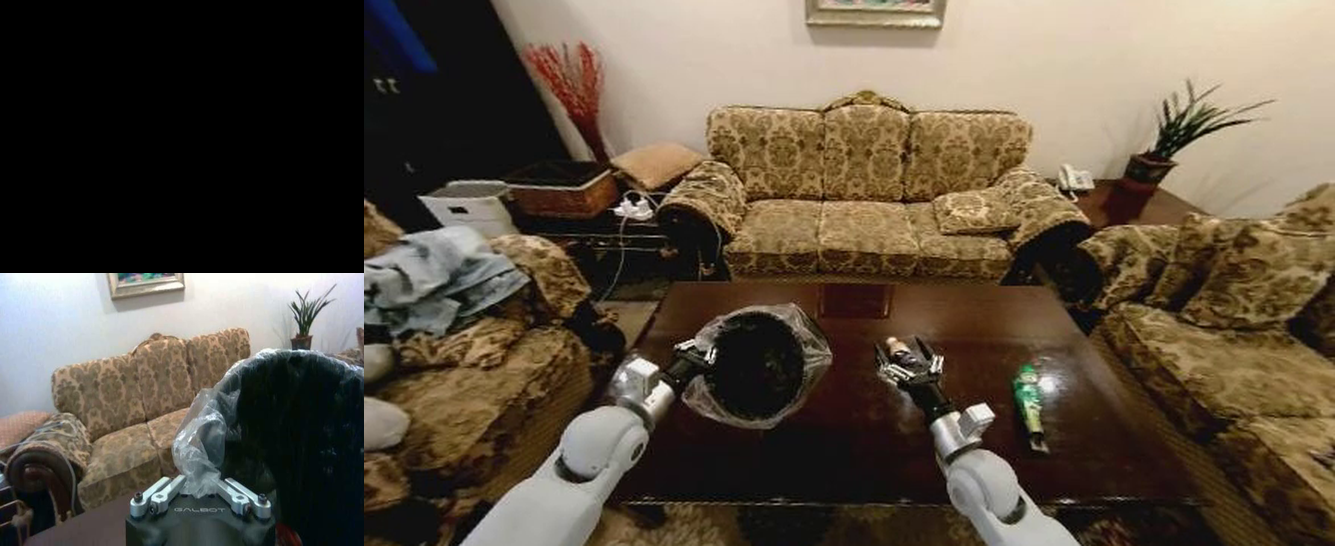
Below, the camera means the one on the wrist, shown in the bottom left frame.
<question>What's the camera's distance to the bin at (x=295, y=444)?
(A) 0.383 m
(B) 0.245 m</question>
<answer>(B)</answer>
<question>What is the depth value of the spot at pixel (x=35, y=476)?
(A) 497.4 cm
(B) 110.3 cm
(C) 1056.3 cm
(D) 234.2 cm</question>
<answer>(B)</answer>
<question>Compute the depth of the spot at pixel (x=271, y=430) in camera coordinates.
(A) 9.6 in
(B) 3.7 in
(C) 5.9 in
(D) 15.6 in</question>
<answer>(A)</answer>
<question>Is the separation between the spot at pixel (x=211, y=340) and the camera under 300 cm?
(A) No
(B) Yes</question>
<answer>(B)</answer>
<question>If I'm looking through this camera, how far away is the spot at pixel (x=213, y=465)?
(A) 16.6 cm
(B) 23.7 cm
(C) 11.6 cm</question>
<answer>(A)</answer>
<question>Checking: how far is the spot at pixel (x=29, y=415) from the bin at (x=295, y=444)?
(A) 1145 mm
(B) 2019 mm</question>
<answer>(B)</answer>
